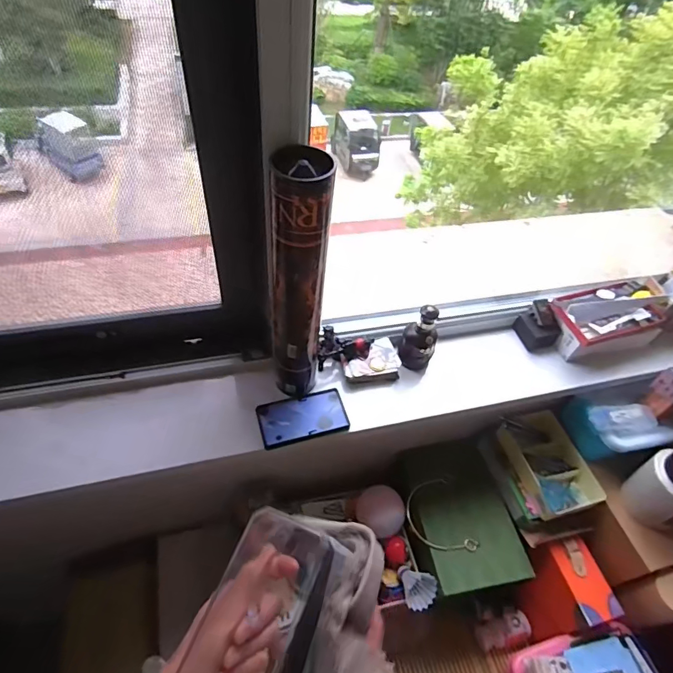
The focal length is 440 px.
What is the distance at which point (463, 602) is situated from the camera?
940 mm

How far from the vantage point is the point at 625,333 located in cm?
77.6

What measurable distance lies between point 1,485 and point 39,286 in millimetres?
351

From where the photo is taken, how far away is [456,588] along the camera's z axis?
0.775 metres

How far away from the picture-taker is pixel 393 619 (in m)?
0.906

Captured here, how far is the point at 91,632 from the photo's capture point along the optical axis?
91.0 centimetres

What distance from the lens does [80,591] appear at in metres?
0.919

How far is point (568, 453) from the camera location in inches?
34.98

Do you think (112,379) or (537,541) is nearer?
(112,379)

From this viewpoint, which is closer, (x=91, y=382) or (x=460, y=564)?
(x=91, y=382)

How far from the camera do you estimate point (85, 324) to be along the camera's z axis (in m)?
0.667

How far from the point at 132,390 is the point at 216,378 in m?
0.136

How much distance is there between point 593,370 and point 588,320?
4.71 inches

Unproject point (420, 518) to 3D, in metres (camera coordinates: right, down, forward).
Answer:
(0.162, 0.352, 0.850)

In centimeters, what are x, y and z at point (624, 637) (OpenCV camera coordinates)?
(52.2, 54.5, 79.8)

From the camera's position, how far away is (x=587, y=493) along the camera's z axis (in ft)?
2.782

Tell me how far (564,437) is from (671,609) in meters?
0.312

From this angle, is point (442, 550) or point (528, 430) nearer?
point (442, 550)

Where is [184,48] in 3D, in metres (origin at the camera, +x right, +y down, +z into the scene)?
(-0.150, -0.285, 0.436)

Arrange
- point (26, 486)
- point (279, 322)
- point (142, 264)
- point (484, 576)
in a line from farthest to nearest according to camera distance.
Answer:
point (142, 264), point (484, 576), point (26, 486), point (279, 322)

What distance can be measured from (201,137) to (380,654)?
0.541 metres

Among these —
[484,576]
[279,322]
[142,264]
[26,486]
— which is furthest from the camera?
[142,264]

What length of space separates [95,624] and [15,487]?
437 millimetres
